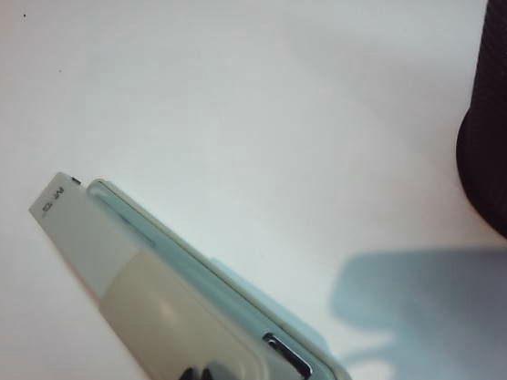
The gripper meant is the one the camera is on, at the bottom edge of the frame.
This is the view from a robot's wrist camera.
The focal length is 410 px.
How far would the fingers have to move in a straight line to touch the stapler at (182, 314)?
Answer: approximately 2.2 centimeters
